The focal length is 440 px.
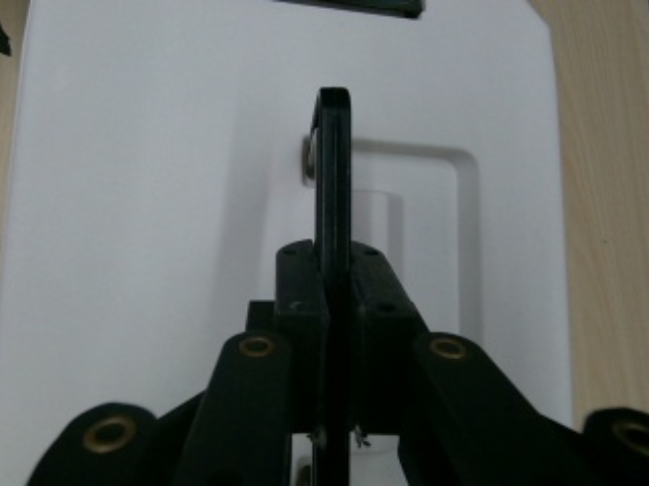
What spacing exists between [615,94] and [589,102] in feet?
0.103

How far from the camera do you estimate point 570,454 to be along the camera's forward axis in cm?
5.5

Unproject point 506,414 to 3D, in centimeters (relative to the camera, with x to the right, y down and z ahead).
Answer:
(2.4, 2.3, 6.1)

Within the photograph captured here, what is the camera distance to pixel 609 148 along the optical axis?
40.8 centimetres

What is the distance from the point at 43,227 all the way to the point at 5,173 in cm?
24.2

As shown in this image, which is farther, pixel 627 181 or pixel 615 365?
pixel 627 181

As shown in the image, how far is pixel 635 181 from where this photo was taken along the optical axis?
1.337 feet

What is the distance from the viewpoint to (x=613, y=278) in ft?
1.243

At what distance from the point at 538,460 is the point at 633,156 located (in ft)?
1.464

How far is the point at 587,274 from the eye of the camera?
373 mm

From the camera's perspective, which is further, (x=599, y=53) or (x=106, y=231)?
(x=599, y=53)

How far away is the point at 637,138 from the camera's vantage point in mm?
419

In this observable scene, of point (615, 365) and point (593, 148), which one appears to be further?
point (593, 148)

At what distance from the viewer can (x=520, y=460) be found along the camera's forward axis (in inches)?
2.12

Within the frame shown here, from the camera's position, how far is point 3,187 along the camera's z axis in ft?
0.906

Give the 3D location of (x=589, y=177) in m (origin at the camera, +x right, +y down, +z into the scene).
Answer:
(0.223, -0.056, 0.395)

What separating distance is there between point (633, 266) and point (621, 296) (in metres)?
0.030
